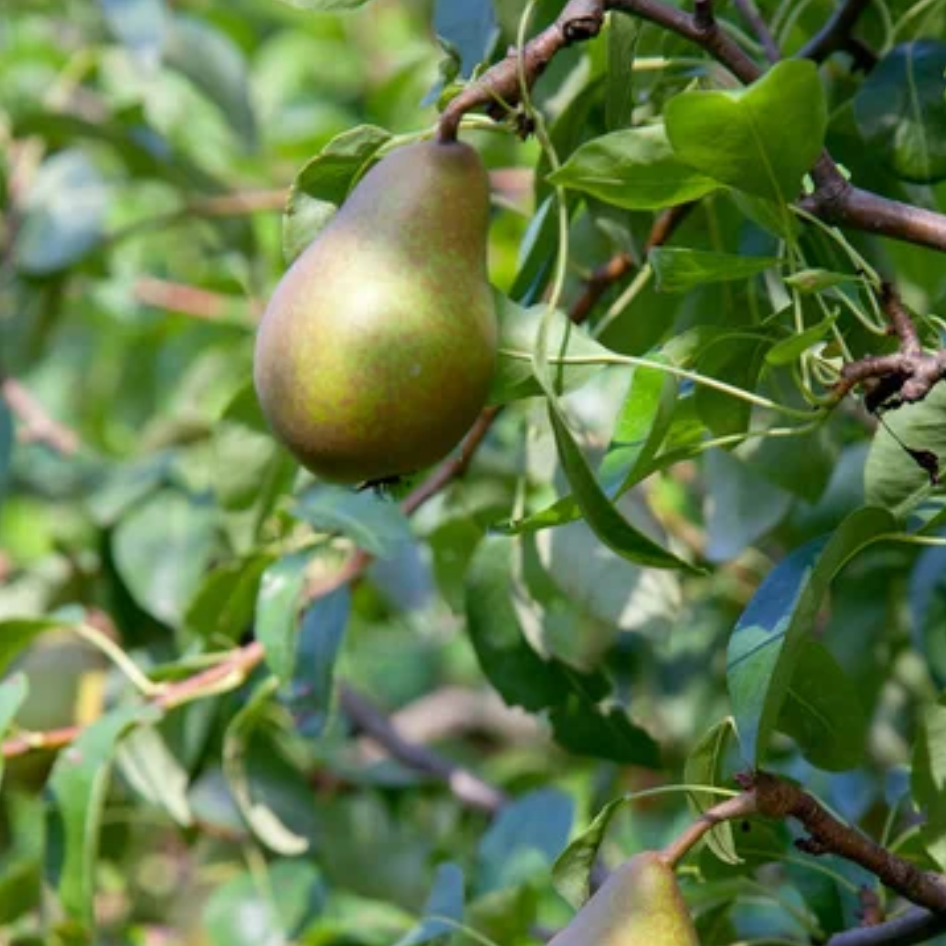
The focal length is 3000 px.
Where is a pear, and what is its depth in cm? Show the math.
Location: (384, 323)
Edge pixels: (331, 479), (447, 144)
Size in the image = √((447 - 331)² + (479 - 144)²) = 355 px
Physical size ≈ 9.2 cm
Depth = focal length × physical size / size in the image = 3000 × 9.2 / 355 = 77.7 cm
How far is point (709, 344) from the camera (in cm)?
80.4
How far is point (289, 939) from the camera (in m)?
1.204
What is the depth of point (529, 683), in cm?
107.9
